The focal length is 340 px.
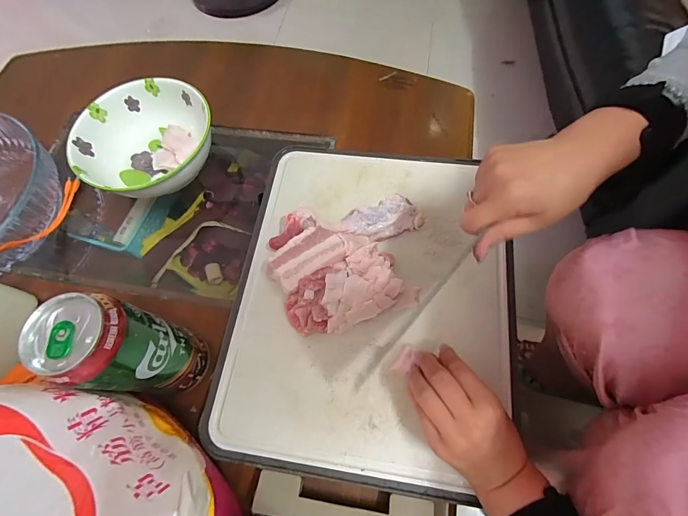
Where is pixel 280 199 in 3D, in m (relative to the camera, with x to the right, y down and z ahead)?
(-0.080, -0.074, 0.427)

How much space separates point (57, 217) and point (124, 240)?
0.098 m

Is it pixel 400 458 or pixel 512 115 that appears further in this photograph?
pixel 512 115

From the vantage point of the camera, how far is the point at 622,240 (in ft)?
0.826

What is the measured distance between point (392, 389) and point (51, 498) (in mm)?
257

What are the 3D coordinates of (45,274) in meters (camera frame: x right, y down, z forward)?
(-0.376, 0.021, 0.430)

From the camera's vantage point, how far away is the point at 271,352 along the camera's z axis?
35.4cm

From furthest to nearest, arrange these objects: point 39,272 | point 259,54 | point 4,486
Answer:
point 259,54 → point 39,272 → point 4,486

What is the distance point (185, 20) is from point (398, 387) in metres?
1.743

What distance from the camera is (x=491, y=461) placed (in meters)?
0.266

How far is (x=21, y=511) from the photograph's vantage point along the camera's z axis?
0.545 feet

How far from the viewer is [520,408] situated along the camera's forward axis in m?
0.611

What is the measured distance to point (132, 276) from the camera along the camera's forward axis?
0.578 meters

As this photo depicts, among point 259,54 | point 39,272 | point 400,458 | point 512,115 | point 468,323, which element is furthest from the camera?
point 512,115

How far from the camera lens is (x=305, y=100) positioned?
529 mm

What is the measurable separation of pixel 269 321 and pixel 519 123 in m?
1.126

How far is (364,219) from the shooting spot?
15.26 inches

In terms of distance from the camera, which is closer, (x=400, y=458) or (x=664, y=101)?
(x=664, y=101)

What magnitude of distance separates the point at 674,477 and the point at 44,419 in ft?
1.119

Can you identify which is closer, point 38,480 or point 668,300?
point 38,480

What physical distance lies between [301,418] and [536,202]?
0.919 ft

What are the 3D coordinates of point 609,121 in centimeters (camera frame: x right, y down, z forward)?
(20.1, -10.4, 25.8)

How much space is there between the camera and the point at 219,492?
0.314 meters
